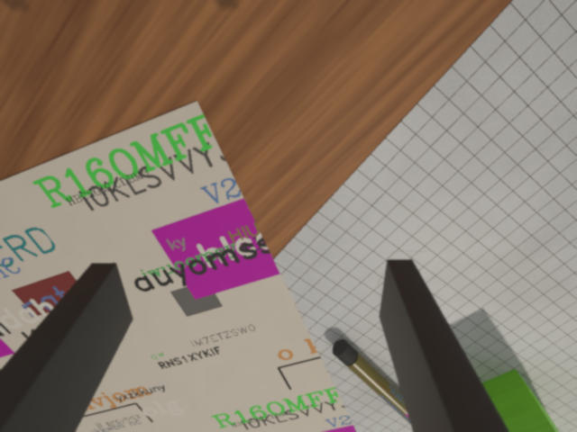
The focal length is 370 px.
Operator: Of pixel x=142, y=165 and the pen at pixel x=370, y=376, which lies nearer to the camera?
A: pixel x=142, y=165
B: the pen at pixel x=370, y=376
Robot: A
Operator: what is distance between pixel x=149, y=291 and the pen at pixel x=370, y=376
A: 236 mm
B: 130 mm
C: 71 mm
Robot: B
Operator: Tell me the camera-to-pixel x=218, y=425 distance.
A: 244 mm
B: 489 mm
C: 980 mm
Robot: A
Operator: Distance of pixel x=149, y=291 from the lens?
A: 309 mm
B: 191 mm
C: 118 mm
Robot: B
